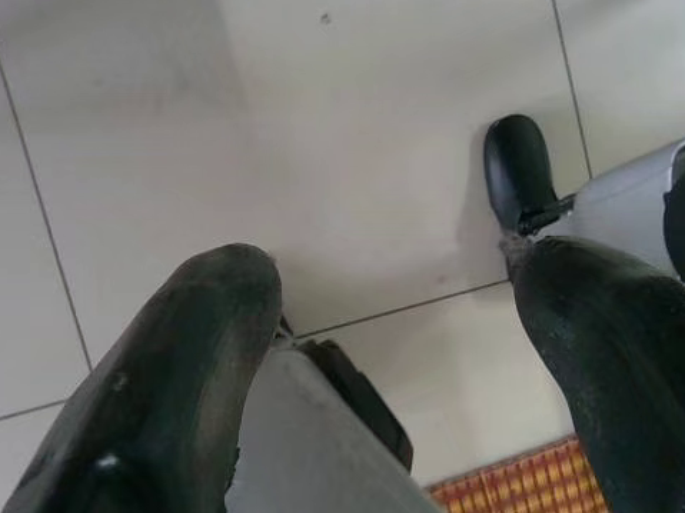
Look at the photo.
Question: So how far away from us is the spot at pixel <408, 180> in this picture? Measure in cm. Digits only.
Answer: 62.4

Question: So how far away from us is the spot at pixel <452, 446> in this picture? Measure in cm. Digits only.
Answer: 66.2

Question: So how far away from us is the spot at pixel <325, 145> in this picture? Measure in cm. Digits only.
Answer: 61.0

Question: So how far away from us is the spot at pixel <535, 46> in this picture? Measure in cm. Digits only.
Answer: 61.4

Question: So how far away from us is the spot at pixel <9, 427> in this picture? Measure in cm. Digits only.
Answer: 62.5

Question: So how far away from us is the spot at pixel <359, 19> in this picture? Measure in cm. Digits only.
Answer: 60.0

